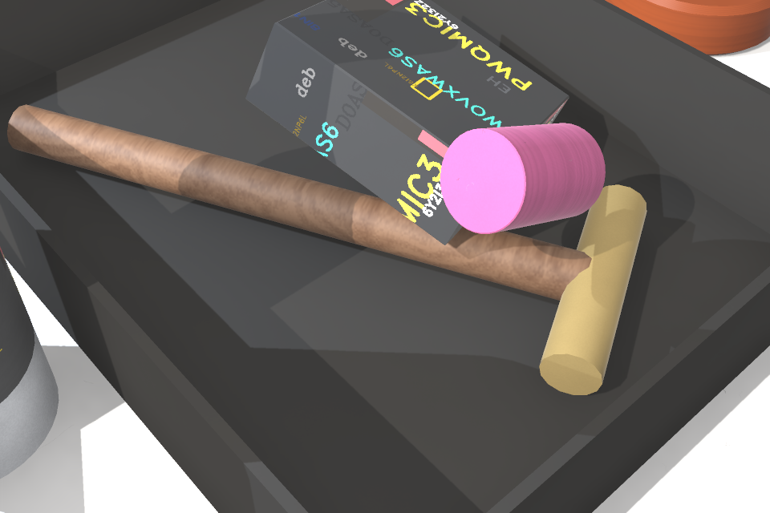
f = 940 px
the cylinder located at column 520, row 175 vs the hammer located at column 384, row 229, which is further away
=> hammer
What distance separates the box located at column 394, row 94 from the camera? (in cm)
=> 41.4
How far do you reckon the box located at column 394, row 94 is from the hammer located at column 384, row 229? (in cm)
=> 6.6
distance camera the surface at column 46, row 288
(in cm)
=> 41.6
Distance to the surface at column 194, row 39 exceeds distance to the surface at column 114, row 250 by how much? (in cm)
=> 12.2
